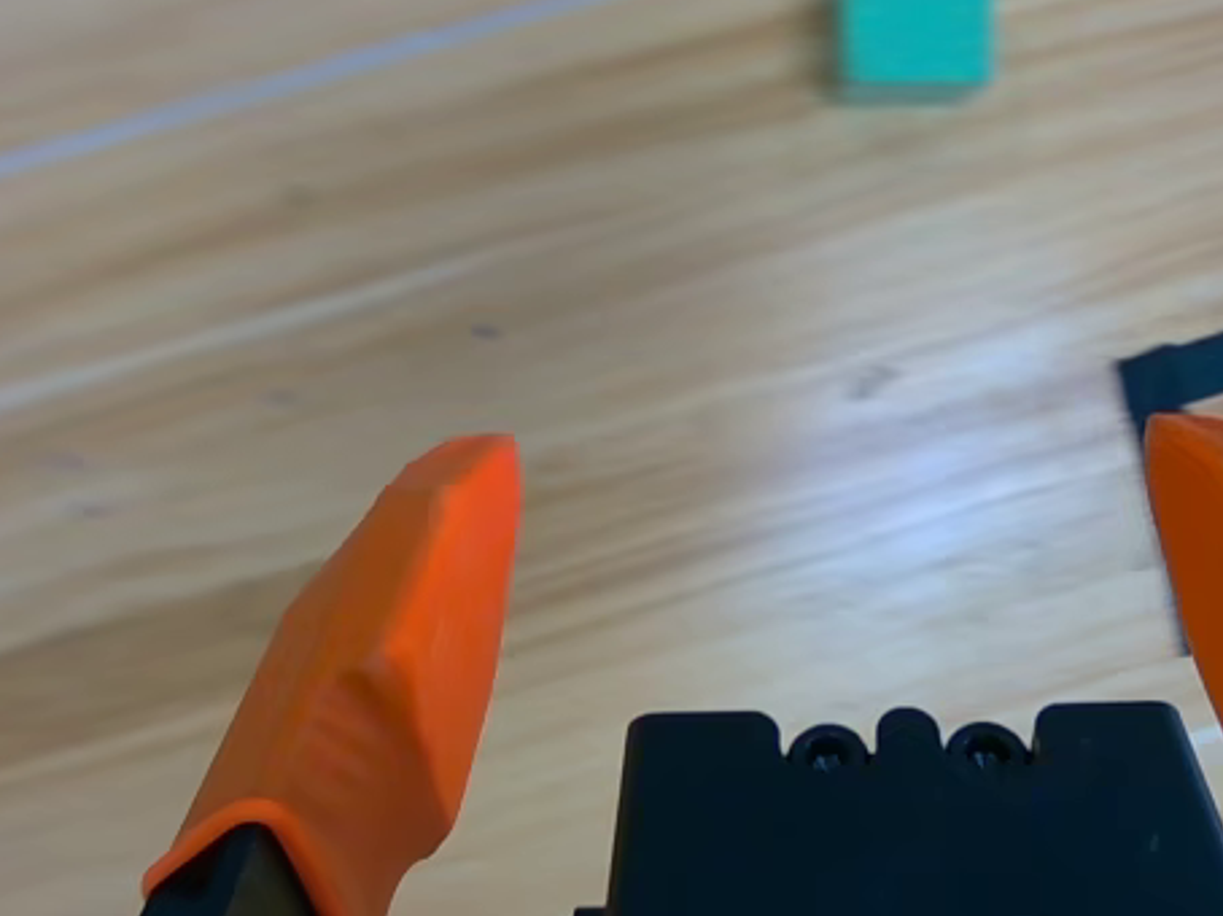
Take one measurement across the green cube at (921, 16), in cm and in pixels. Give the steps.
Real span ≈ 4.2 cm
Edges: (839, 16), (992, 16)
Span in the image = 992 - 839 = 153 px
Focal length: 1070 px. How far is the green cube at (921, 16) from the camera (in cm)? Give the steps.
Distance from the camera = focal length × real span / span in the image = 1070 × 4.2 / 153 = 29.4 cm
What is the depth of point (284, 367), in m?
0.328
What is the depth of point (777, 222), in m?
0.329
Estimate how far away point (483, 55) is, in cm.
31.9
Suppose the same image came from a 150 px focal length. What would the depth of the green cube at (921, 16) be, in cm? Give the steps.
Distance from the camera = focal length × real span / span in the image = 150 × 4.2 / 153 = 4.1 cm
